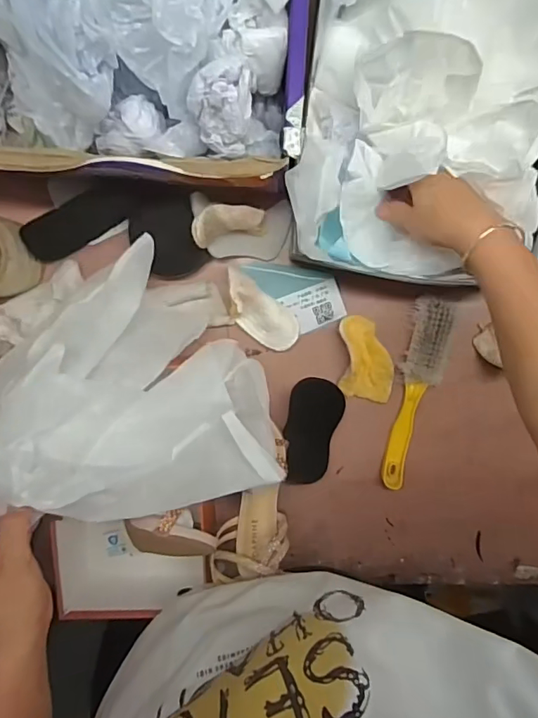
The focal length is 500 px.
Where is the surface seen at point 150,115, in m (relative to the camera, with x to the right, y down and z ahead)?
(-0.103, -0.212, 0.446)

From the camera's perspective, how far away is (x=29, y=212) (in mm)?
593

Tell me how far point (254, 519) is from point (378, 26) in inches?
20.33

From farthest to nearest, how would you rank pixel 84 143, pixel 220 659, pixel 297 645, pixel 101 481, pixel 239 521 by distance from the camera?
1. pixel 239 521
2. pixel 84 143
3. pixel 101 481
4. pixel 220 659
5. pixel 297 645

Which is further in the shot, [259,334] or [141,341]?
[259,334]

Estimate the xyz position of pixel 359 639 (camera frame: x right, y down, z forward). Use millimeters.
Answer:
(54, 166, 288)

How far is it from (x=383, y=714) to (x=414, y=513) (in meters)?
0.40

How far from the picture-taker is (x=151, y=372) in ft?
1.63

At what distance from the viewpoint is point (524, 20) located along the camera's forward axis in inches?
18.55

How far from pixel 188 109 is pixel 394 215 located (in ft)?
0.71

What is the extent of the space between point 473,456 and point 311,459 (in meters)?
0.21

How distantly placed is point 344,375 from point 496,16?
0.39m

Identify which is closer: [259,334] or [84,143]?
[84,143]

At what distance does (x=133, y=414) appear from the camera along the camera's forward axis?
1.538 feet

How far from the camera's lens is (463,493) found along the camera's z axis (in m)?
0.62

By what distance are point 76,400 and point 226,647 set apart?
227mm

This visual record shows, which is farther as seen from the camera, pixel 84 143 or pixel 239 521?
pixel 239 521

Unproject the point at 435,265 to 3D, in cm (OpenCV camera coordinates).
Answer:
(17.2, -9.7, 51.1)

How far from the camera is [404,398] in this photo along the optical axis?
599mm

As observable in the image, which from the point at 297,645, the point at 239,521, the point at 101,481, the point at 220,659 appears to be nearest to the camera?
the point at 297,645

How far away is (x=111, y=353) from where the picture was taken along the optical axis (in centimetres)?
48.6

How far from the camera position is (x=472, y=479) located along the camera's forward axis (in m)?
0.62

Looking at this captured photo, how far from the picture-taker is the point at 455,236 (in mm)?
440
